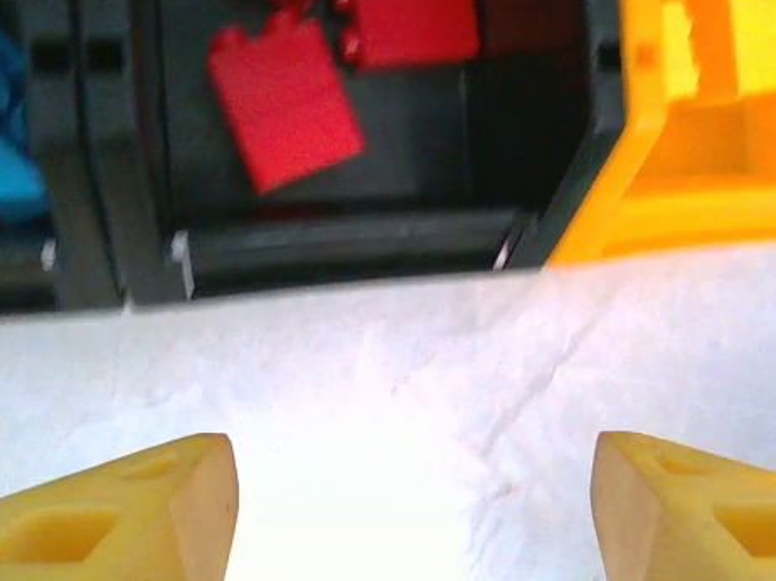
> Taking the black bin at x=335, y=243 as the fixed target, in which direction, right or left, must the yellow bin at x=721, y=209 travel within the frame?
left
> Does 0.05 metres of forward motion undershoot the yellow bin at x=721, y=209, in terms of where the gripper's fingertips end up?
yes
